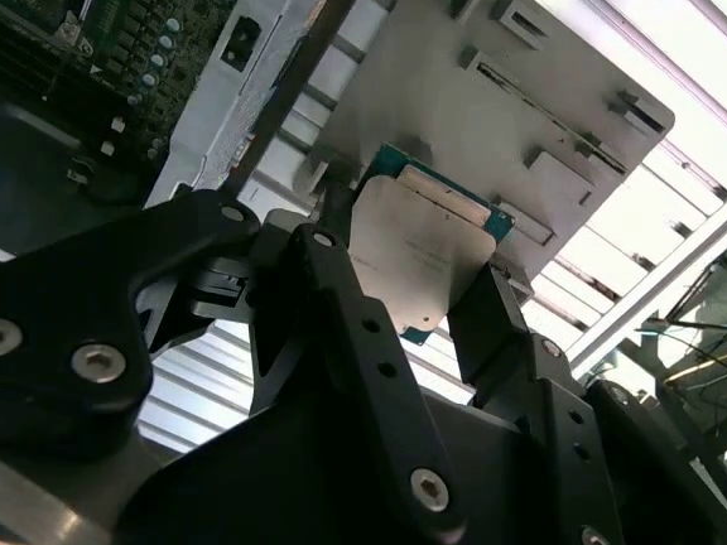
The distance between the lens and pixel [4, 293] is 6.7 cm.
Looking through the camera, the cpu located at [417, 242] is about 14.5 cm away.
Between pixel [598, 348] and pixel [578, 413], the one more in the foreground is pixel [578, 413].
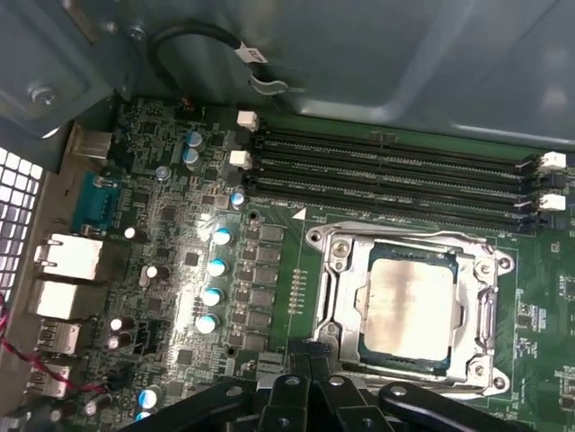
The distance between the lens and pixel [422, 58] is 13.7 cm.
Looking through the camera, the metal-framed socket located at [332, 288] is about 17.0 cm away.
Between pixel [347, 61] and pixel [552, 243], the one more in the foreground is pixel [347, 61].
